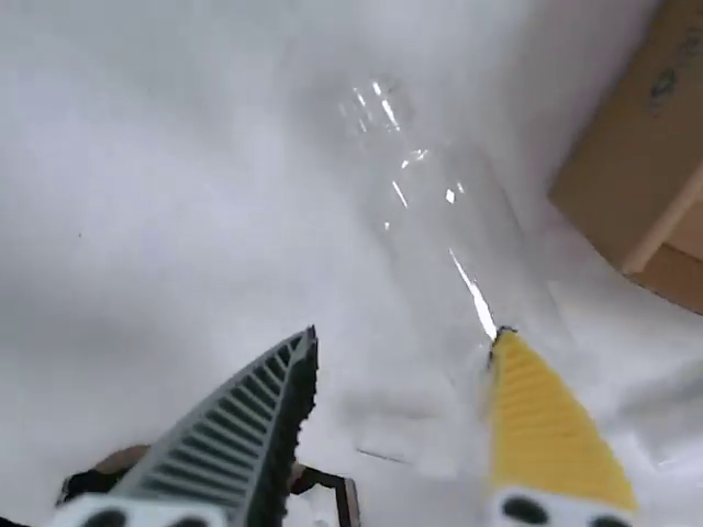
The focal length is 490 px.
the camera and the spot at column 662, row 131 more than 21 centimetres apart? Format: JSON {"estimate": false}
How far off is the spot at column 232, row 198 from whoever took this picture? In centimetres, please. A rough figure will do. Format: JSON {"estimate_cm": 17}
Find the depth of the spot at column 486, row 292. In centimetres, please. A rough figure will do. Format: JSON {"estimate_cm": 18}
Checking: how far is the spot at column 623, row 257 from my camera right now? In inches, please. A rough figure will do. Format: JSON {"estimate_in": 5}
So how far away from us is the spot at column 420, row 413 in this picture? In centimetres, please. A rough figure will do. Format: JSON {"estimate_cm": 21}
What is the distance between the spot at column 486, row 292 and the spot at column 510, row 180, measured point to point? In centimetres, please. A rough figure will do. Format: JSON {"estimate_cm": 4}
